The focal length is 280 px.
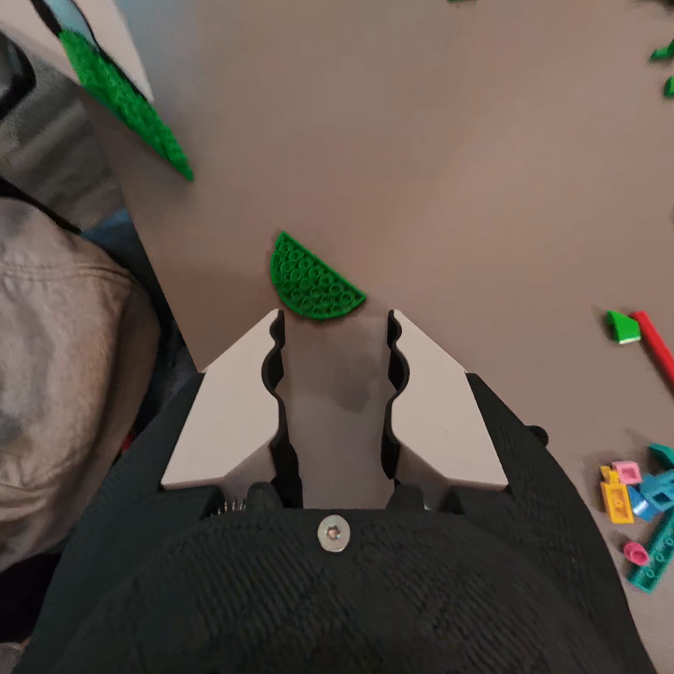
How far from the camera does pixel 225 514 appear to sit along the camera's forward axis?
52 millimetres

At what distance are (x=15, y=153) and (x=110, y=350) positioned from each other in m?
1.732

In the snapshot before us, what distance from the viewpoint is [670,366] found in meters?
0.124

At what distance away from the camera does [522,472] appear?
6.4 centimetres

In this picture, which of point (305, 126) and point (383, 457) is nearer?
point (383, 457)

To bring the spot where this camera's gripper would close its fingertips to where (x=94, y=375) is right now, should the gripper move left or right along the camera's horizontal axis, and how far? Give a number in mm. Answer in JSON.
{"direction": "left", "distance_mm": 210}

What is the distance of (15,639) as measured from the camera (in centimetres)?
27.6

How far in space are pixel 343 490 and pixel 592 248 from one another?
17.7 centimetres

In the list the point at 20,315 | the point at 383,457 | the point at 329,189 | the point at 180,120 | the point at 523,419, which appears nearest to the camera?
the point at 383,457

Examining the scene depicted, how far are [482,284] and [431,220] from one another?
0.145ft

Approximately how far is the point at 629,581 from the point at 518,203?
7.10 inches

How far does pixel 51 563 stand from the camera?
295mm

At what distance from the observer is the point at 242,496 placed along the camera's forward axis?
6.7 centimetres

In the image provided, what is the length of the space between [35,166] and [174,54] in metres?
1.627

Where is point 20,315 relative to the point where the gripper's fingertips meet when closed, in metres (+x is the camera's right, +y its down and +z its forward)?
(-0.257, -0.004, 0.076)

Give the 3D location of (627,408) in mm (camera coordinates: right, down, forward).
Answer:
(134, 33, 130)

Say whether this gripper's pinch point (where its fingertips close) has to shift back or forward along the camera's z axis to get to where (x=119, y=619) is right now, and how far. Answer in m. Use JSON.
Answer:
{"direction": "back", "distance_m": 0.112}

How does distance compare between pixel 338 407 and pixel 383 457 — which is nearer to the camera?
pixel 383 457

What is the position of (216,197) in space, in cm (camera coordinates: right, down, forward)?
(-7.9, -9.1, 18.4)

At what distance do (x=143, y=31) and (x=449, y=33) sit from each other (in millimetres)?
214

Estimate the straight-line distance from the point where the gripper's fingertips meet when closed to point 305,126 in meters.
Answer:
0.119

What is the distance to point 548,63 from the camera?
14.6 cm

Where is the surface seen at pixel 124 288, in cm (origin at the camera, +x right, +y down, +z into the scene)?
(-21.4, -4.9, 28.5)

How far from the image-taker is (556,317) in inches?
5.46

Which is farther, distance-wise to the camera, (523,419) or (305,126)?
(305,126)

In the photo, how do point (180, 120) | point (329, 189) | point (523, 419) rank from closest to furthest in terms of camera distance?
point (523, 419) < point (329, 189) < point (180, 120)

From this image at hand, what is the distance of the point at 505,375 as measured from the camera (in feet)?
0.466
